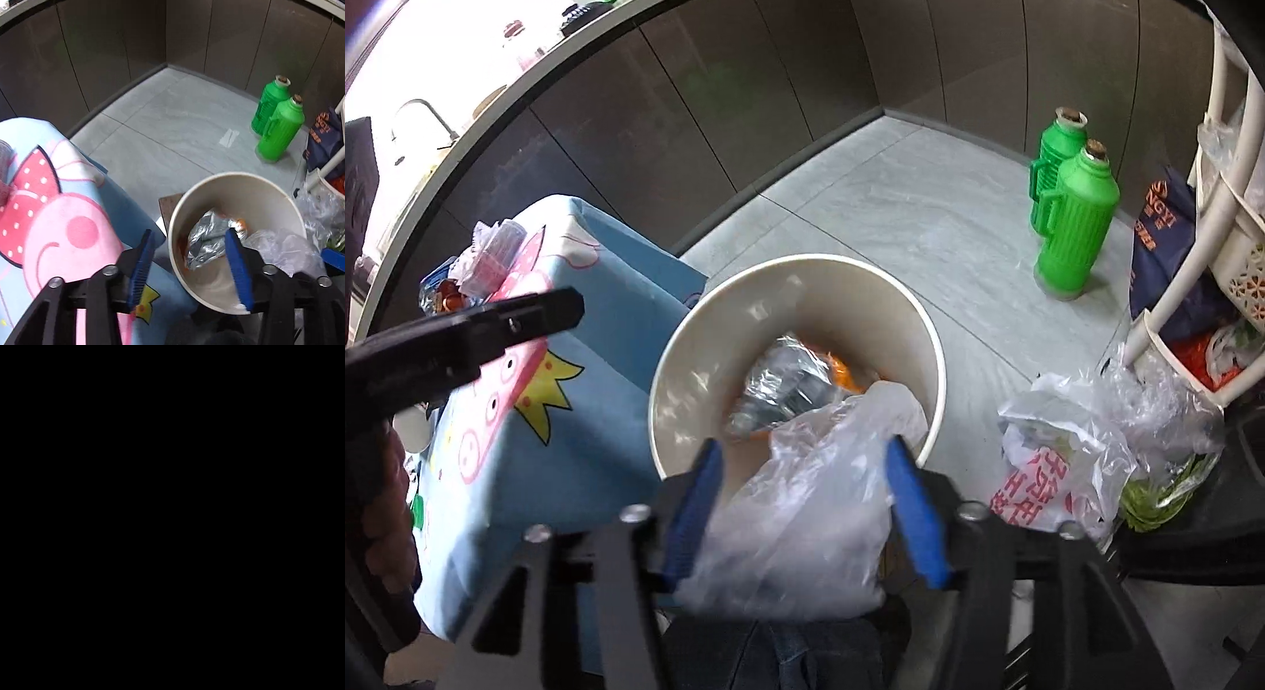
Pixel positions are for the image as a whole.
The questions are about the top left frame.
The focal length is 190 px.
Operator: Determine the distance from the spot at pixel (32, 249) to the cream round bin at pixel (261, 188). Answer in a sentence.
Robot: The real-world distance between the spot at pixel (32, 249) and the cream round bin at pixel (261, 188) is approximately 29.0 cm.
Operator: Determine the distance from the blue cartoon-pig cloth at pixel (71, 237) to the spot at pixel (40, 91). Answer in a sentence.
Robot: The real-world distance between the blue cartoon-pig cloth at pixel (71, 237) and the spot at pixel (40, 91) is approximately 84.2 cm.
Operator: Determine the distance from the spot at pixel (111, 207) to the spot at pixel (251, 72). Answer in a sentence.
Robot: The real-world distance between the spot at pixel (111, 207) and the spot at pixel (251, 72) is approximately 108.8 cm.
